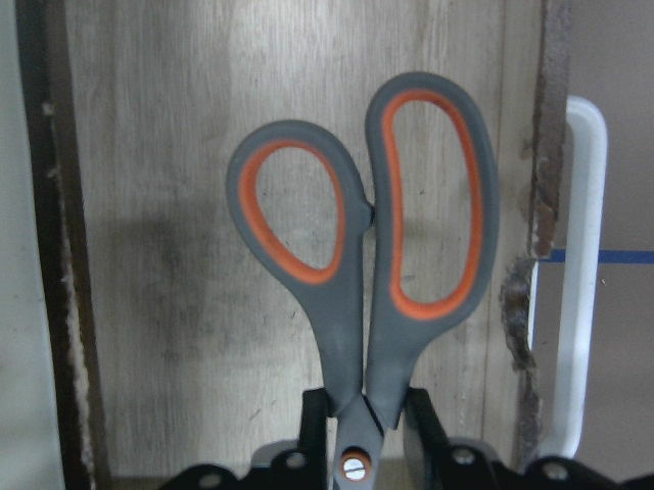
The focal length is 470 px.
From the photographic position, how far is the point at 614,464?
1.231ft

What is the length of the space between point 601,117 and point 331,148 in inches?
5.01

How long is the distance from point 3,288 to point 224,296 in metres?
0.102

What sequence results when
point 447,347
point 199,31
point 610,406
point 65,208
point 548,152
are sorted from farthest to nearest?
point 610,406 > point 447,347 > point 199,31 > point 548,152 > point 65,208

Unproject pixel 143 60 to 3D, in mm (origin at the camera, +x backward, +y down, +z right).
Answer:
(-211, -83, -82)

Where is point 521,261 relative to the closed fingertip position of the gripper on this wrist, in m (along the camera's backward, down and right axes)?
(-0.014, -0.052, 0.059)

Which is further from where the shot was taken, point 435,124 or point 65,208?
point 435,124

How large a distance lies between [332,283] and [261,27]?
137 millimetres

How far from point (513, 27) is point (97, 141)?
182mm

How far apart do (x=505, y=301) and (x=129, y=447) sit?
19.2 cm

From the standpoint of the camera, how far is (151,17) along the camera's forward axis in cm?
20.9

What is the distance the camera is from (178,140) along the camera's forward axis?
0.216m

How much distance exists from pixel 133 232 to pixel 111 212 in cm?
1.3

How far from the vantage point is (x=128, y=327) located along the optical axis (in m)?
0.226

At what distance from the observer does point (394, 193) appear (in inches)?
5.21

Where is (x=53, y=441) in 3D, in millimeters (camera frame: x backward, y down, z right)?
(-149, 62, -87)

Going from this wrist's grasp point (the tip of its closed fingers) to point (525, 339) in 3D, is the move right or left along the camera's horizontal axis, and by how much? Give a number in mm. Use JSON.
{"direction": "right", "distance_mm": 65}

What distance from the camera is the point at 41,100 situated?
5.26 inches

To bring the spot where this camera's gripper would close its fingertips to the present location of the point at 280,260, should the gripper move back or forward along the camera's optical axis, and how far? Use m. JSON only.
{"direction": "back", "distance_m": 0.022}

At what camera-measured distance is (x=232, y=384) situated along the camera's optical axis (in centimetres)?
23.3

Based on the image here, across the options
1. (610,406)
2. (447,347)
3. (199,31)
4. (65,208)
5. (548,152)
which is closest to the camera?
(65,208)

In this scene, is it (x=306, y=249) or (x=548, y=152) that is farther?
(x=306, y=249)

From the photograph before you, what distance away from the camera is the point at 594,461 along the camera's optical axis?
1.230 feet

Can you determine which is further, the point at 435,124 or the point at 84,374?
the point at 435,124

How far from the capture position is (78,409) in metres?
0.146

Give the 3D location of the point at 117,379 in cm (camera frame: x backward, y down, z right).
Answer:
(-22.9, 6.4, -10.2)

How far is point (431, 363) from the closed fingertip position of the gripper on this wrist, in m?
0.089
